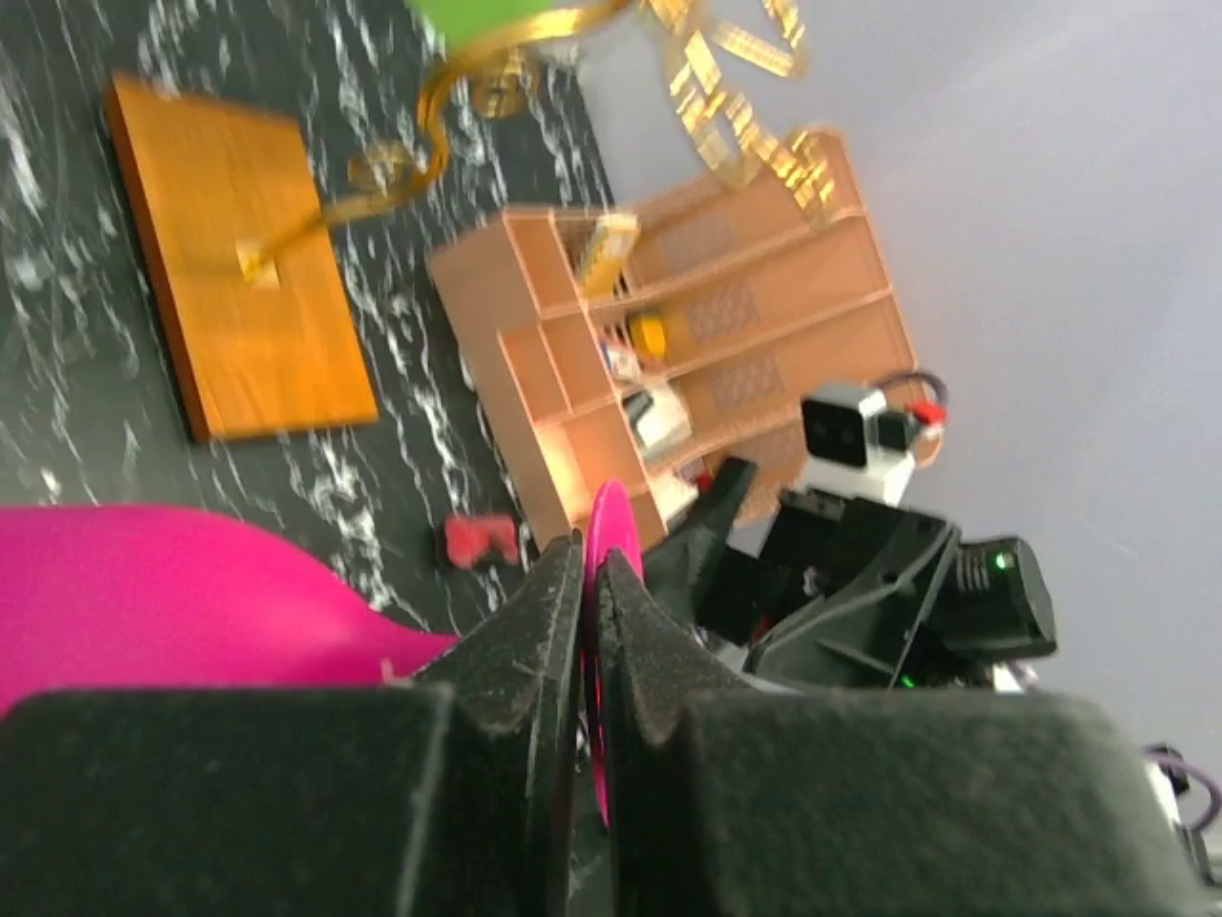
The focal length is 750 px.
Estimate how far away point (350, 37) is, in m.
0.605
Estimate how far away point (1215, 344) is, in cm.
64.7
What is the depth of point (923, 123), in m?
0.750
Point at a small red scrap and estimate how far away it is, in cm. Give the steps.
Location: (478, 539)
Opposite edges: (480, 517), (482, 563)
Span in pixels = sqrt((482 - 480)^2 + (563 - 517)^2) = 46 px
Physical span ≈ 3.4 cm
Distance = focal length * physical span / span in pixels = 750 * 3.4 / 46 = 55.4 cm
